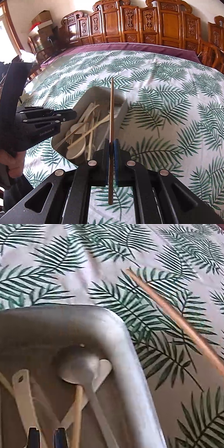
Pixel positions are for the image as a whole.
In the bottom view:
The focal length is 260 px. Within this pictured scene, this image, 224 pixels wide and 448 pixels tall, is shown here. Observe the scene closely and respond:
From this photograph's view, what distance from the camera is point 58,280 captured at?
32.4 cm

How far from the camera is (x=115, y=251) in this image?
40.8 cm

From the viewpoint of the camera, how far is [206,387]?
27.6cm

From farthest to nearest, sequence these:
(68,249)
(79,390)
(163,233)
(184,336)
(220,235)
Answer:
(220,235) > (163,233) > (68,249) > (184,336) > (79,390)

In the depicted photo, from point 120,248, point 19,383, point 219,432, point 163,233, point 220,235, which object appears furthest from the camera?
point 220,235

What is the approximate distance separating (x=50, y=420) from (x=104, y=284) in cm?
20.3

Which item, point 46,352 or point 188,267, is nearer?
point 46,352

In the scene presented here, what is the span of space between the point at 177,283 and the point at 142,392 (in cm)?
25.4

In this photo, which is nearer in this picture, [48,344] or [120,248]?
[48,344]

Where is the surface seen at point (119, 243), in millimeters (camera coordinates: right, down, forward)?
(19, -161, 432)

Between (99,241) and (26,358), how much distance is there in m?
0.27

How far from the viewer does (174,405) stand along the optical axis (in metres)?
0.25

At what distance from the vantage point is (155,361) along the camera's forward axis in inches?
10.93

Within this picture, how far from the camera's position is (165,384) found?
10.32 inches

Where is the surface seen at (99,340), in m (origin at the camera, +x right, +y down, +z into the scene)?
(-0.012, 0.004, 0.247)

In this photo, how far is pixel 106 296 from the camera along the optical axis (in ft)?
1.06

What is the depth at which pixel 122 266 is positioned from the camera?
0.38m

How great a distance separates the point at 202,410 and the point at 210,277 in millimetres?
279

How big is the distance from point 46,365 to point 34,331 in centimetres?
3.3

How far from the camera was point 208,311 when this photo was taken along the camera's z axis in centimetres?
37.1

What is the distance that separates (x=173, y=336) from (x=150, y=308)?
0.158 ft

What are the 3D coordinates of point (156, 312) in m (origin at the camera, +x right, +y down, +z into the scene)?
(0.059, -0.031, 0.333)

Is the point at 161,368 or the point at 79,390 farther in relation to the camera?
the point at 161,368
